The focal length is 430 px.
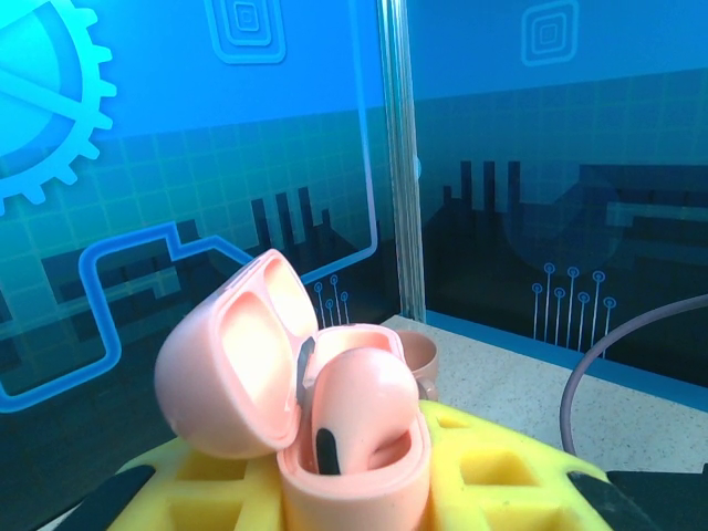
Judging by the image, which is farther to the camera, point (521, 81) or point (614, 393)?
point (521, 81)

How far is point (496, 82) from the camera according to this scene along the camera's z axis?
65.7 centimetres

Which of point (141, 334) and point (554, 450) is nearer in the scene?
point (554, 450)

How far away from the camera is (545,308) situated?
0.718 m

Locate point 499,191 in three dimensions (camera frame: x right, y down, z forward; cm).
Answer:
(24.0, -12.1, 71.0)

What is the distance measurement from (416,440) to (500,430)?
0.062 feet

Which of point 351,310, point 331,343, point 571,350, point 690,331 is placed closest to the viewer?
point 331,343

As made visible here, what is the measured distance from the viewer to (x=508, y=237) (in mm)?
725

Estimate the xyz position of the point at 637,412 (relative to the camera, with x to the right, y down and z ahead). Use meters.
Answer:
(0.364, 0.188, 0.546)

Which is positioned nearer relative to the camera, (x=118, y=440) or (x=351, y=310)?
(x=118, y=440)

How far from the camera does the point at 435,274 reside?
86.4 centimetres

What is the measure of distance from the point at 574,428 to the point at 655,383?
0.177 metres

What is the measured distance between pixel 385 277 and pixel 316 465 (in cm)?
80.0

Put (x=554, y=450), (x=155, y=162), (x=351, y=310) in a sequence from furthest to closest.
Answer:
(x=351, y=310) > (x=155, y=162) > (x=554, y=450)

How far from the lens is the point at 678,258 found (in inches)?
22.13

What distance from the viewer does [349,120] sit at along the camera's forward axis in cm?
72.6

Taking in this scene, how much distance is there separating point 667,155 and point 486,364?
378mm

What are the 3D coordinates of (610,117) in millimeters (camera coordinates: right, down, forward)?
(341, -196, 567)

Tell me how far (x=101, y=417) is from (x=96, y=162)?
302 millimetres

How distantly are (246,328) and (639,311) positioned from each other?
699mm

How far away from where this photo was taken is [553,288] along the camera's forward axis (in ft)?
2.286

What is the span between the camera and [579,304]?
0.676 m

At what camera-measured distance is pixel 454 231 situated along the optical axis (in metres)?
0.799
